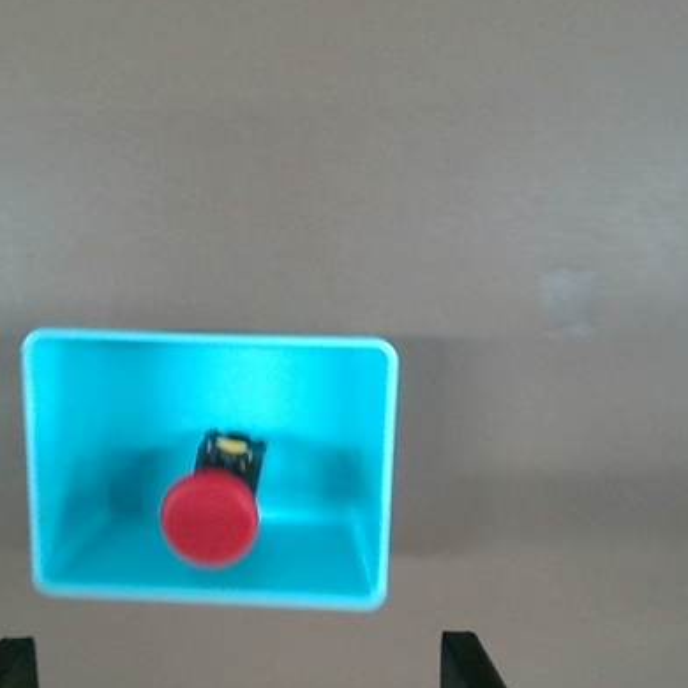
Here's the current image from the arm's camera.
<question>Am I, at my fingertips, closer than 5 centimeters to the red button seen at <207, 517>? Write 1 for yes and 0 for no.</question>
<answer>0</answer>
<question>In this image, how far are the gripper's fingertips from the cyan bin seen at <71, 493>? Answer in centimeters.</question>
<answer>16.1</answer>
